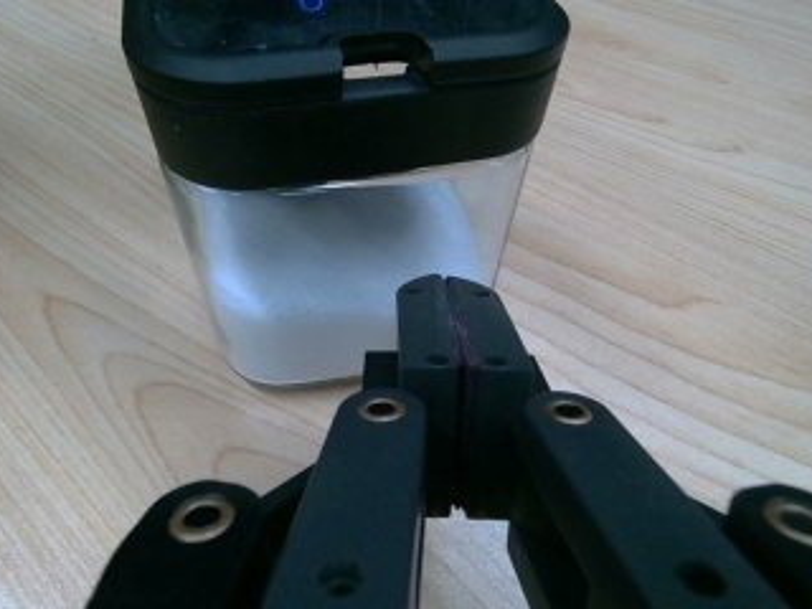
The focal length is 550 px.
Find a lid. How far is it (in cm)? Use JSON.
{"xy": [265, 120], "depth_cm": 8.0}
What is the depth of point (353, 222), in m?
0.110
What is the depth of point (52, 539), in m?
0.116
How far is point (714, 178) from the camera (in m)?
0.213
